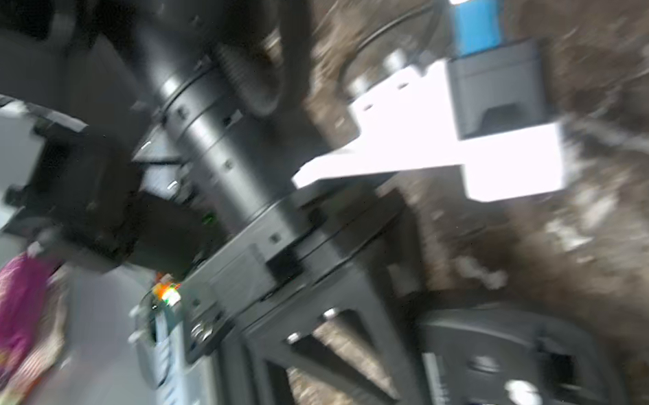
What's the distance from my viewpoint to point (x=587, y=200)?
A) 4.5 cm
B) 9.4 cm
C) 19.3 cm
C)
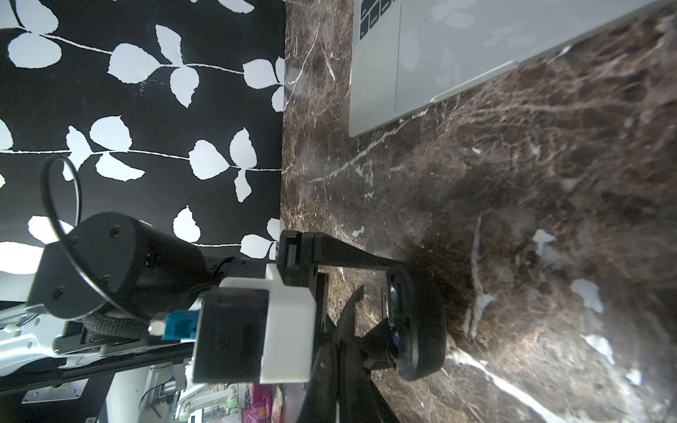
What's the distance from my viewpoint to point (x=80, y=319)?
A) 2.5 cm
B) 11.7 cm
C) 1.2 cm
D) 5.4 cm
B)
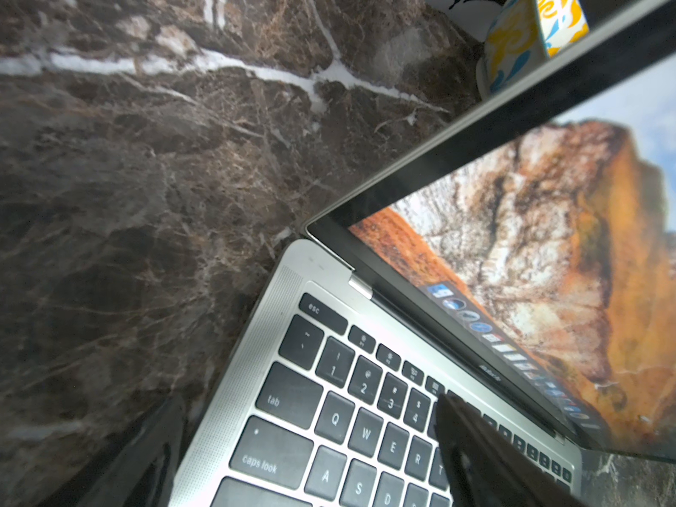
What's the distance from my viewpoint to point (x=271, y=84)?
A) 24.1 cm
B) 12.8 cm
B)
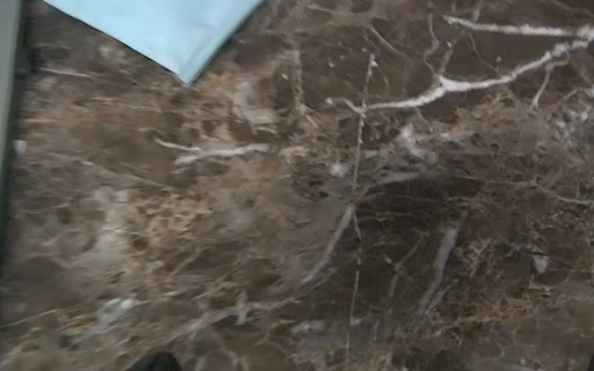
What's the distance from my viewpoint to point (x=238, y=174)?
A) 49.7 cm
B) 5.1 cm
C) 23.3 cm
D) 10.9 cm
C)
